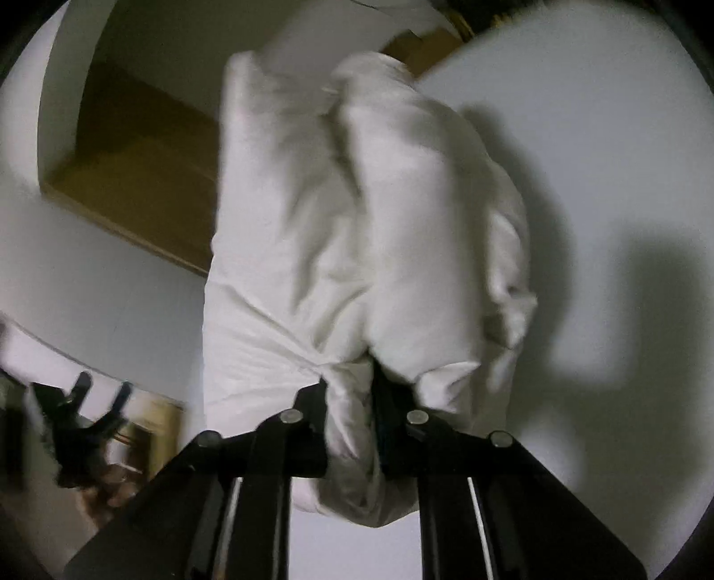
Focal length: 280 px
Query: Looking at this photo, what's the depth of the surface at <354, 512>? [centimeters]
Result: 7.2cm
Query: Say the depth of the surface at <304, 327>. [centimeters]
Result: 10.6cm
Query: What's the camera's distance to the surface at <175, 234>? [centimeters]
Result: 87.6cm
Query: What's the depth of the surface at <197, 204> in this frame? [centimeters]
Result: 101.2cm
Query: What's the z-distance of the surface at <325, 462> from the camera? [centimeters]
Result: 6.8cm
